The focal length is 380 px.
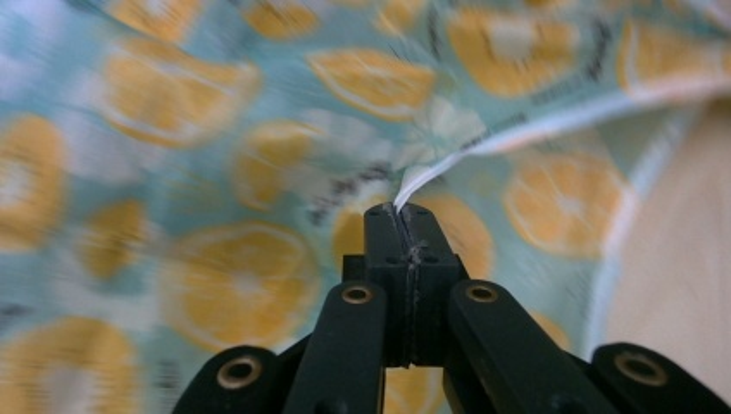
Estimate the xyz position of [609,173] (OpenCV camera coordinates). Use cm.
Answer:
(10.4, -1.4, 15.9)

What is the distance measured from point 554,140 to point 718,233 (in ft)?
0.227

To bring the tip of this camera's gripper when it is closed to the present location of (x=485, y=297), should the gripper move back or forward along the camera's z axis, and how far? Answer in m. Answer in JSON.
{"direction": "back", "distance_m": 0.041}

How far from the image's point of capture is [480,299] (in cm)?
7.0

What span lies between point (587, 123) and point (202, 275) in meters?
0.176

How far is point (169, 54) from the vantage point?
0.542 ft

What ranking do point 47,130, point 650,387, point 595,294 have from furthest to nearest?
1. point 47,130
2. point 595,294
3. point 650,387

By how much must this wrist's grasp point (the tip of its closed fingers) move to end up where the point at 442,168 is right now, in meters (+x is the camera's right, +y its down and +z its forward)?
(0.023, -0.024, 0.045)

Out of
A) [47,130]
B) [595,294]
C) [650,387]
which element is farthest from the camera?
[47,130]

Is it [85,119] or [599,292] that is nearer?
[599,292]

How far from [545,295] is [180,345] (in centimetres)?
12.8

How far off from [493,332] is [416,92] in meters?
0.128

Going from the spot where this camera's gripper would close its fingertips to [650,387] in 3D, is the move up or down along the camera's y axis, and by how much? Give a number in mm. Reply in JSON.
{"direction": "down", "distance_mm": 18}

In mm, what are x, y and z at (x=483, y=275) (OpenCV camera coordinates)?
(43, 25, 136)

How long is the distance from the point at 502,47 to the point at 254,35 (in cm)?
11.4

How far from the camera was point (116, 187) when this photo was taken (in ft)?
0.493

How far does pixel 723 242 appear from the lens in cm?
14.2

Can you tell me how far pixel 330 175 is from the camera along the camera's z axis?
16.0 cm

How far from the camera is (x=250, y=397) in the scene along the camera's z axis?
0.172ft

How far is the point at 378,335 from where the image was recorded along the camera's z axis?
61 millimetres

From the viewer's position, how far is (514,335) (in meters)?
0.060

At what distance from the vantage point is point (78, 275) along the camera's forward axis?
5.56 inches

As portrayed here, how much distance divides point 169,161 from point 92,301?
60 millimetres

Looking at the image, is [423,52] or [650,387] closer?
[650,387]

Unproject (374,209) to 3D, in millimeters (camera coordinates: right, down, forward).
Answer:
(3, 1, 119)

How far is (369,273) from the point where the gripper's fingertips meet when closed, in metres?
0.035

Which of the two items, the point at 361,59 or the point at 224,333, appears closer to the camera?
the point at 224,333
